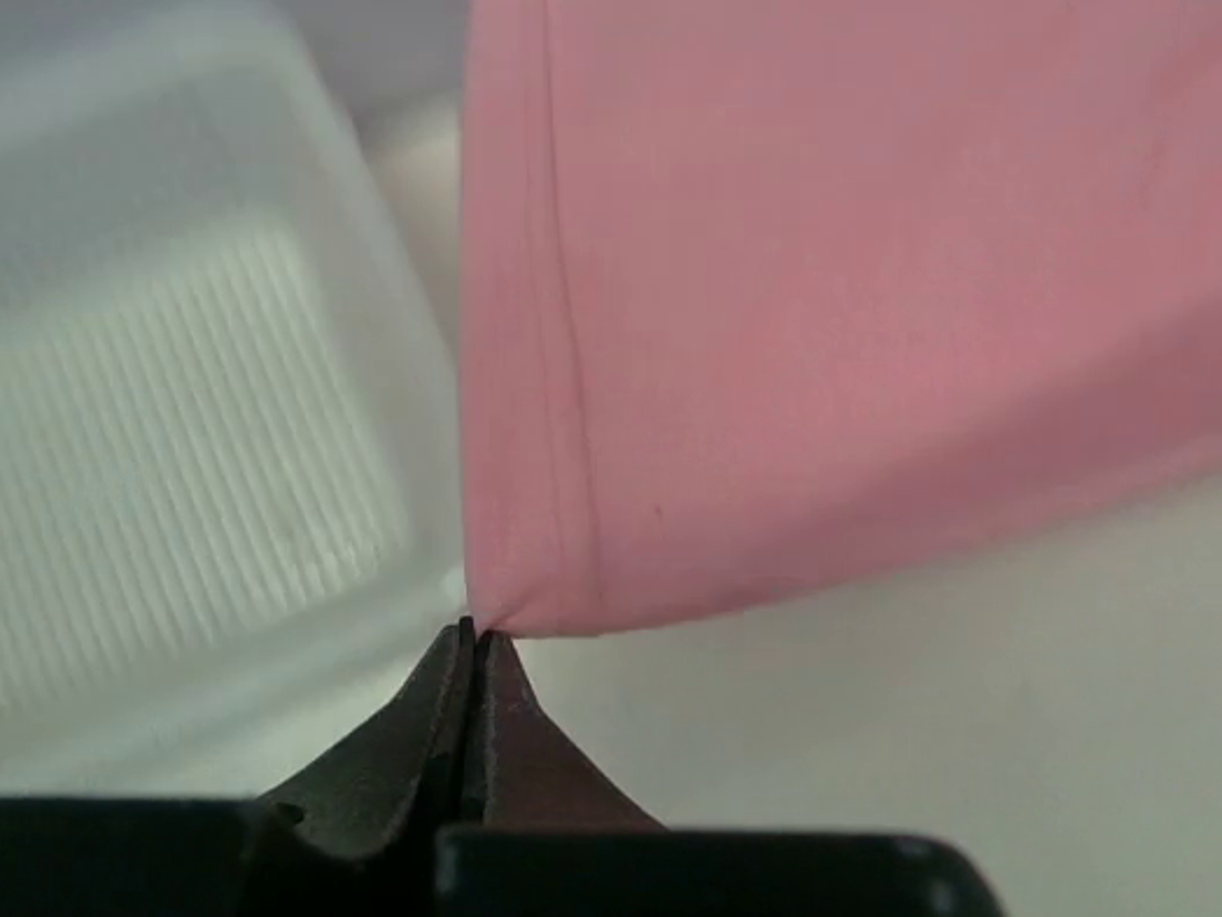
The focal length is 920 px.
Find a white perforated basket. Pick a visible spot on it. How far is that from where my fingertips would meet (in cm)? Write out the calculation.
Where the fingertips would meet: pixel (480, 651), depth ≈ 14.9 cm
White perforated basket: pixel (117, 421), depth ≈ 47.9 cm
Forward = object depth - fingertip depth = 47.9 - 14.9 = 33.0 cm
Right of the fingertips ≈ -20.4 cm
Down from the fingertips ≈ -8.2 cm
Straight-line distance = √(forward² + right² + down²) = √(33.0² + (-20.4)² + (-8.2)²) = 39.7 cm
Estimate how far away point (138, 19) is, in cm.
33.5
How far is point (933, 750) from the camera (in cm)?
43.9
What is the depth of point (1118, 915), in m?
0.42
